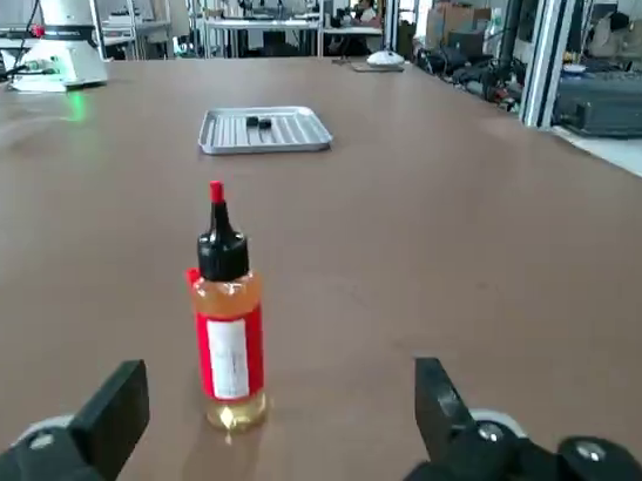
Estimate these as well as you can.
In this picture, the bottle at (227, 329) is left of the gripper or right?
For the bottle at (227, 329), it's left.

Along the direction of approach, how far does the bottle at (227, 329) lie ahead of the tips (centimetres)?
Still 4.8cm.

